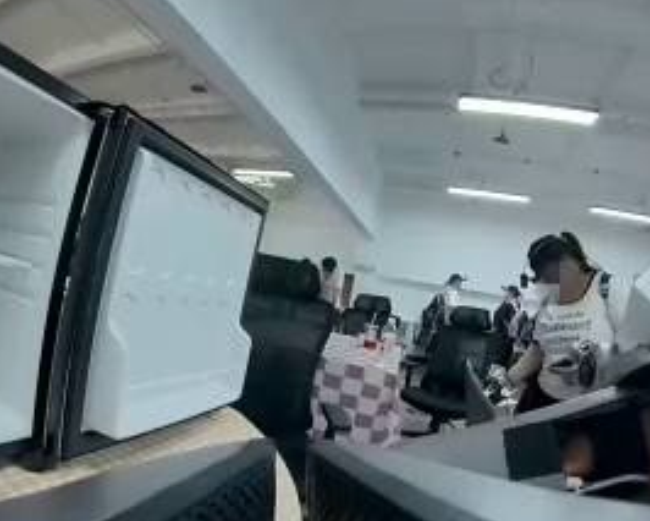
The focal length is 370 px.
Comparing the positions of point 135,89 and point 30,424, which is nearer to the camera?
point 30,424

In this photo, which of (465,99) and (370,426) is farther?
(465,99)

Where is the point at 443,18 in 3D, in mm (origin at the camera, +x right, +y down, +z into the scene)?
(1046, -2058, 2782)

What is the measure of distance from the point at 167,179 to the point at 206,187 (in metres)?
0.100

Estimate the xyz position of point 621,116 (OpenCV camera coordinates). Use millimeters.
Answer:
(3203, -1512, 3282)

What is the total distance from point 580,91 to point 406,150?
2462 mm

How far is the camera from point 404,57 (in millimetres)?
3389

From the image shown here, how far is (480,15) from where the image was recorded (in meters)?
2.653

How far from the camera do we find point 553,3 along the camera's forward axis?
7.559ft

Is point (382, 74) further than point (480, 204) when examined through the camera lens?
No

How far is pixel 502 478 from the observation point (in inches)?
4.64

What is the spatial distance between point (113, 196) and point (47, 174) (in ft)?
0.357

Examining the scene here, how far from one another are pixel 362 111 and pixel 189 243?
4.263 metres

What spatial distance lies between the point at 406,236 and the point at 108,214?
535.2 centimetres

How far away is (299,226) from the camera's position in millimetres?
5188

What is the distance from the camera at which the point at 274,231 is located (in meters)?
5.158

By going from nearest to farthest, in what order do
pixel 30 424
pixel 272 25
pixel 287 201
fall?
pixel 30 424 → pixel 272 25 → pixel 287 201

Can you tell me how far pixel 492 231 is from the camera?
5.435 metres

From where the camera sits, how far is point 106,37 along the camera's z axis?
3.250 m

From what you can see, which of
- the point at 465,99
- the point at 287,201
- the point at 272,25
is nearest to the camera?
the point at 272,25

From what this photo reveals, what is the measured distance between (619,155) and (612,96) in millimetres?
1239

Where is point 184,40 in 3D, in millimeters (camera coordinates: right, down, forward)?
(-704, -1135, 1640)

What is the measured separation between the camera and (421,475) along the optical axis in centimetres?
8.2
